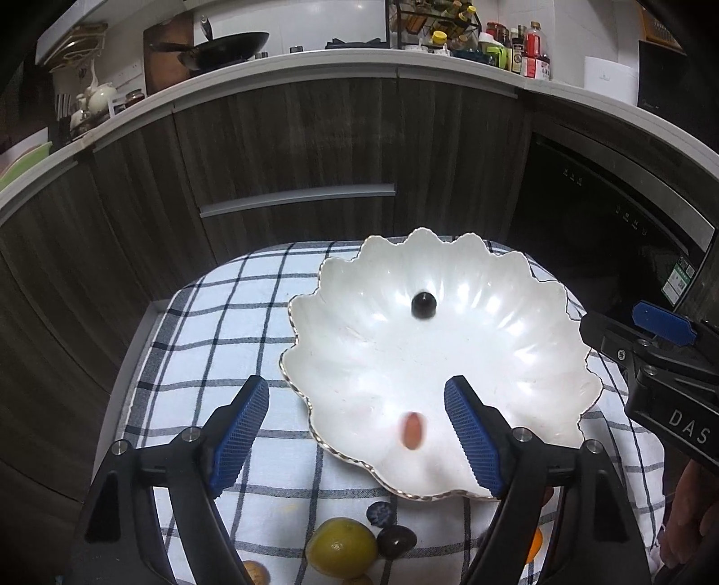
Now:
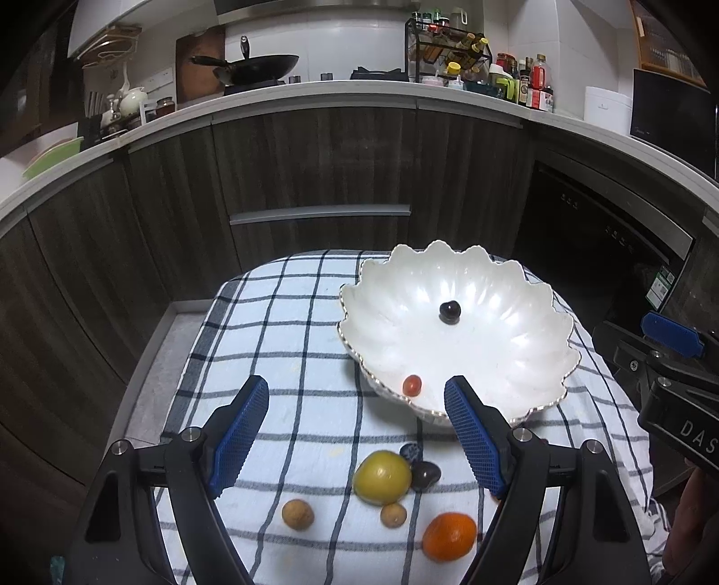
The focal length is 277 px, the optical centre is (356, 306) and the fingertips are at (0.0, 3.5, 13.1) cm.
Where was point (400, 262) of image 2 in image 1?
[372, 257]
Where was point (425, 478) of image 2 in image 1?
[396, 546]
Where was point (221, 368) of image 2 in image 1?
[167, 399]
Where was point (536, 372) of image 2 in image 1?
[547, 398]
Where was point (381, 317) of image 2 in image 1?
[349, 331]
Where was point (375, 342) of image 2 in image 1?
[339, 368]
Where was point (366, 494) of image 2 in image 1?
[324, 567]
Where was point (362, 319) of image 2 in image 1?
[321, 338]
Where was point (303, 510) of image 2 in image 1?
[257, 572]
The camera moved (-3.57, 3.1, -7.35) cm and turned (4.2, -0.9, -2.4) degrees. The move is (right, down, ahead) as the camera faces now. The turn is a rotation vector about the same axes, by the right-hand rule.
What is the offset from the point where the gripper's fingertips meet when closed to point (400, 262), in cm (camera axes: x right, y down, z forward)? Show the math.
In image 1: (372, 257)
Lens distortion: small
Without the rotation = (372, 257) rotated by (-4.2, 0.9, 2.4) degrees = (378, 278)
Disparity in x = 378 - 400 = -22 px
Pixels from centre = 378 - 356 = 22 px
Depth = (focal length * move right - pixels from centre * move ahead) / disparity = (277 * (-3.57) - 22 * (-7.35)) / (-22) = (-988.89 - (-161.7)) / (-22) = -827.19 / (-22) = 37.6 cm
Right of the camera = (x - centre x) * depth / focal length = (400 - 356) * 37.6 / 277 = 6.0 cm
Down from the camera = (y - centre y) * depth / focal length = (262 - 306) * 37.6 / 277 = -6.0 cm
Offset = (right, down, depth) - fingertips = (6.0, -6.0, 37.6) - (0.0, 3.5, 13.1) = (6.0, -9.5, 24.5) cm
Would closing now pinch that exact spot? no
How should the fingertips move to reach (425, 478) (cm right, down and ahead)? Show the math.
In image 1: (396, 546)
Lens distortion: too large to triangulate
Depth by eye ~ 19.3 cm
Right of the camera ~ 5.7 cm
Down from the camera ~ 14.3 cm
Offset = (right, down, depth) - fingertips = (5.7, 14.3, 19.3) - (0.0, 3.5, 13.1) = (5.7, 10.8, 6.2) cm
Would closing now pinch that exact spot? no
